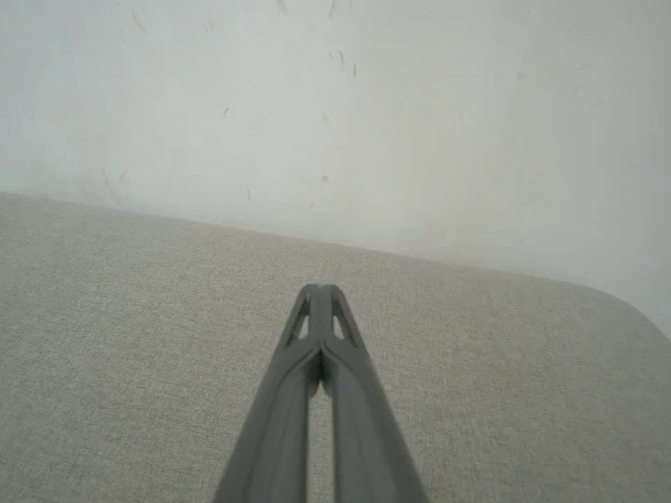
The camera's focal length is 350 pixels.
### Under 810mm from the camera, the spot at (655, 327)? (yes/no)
Yes.

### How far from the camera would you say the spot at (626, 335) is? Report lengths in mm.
Around 372mm.

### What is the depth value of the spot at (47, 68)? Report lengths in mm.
Around 485mm.

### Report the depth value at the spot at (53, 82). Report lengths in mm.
Around 496mm.

